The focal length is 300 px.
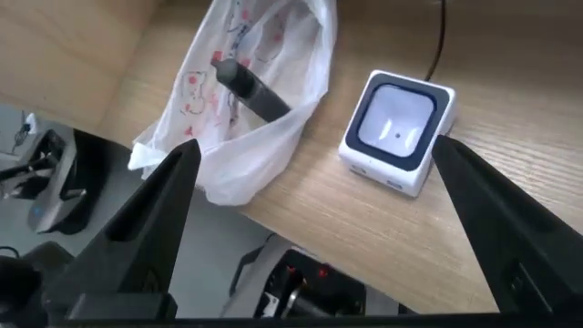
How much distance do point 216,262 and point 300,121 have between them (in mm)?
1008

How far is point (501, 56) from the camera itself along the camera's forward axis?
34.6cm

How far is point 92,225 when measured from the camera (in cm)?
158.7

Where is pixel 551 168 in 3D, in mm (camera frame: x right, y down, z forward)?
(259, 5, 294)

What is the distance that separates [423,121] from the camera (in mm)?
291

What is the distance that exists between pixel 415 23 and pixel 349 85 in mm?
121

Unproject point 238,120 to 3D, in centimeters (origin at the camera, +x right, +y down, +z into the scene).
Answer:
(-8.1, -6.4, 45.5)

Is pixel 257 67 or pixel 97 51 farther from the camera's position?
pixel 97 51

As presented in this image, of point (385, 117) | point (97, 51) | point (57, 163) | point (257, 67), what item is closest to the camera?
point (385, 117)

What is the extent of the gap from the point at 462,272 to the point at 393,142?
14.8 cm

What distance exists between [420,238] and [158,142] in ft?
1.175

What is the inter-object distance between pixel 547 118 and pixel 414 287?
0.225 metres

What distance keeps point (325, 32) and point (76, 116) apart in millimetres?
549

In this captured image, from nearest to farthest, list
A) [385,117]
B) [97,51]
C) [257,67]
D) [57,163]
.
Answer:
1. [385,117]
2. [257,67]
3. [97,51]
4. [57,163]

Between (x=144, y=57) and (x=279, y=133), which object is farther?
(x=144, y=57)

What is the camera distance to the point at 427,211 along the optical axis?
0.325 m

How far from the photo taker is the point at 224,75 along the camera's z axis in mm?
347

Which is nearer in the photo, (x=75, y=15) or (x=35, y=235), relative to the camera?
(x=75, y=15)

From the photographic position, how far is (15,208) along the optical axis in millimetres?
1758

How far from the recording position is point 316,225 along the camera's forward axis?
1.207ft

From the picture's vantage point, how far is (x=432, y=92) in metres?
0.297

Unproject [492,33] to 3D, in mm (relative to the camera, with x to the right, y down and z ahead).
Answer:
(244, -157, 358)

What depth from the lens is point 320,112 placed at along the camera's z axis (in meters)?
0.418
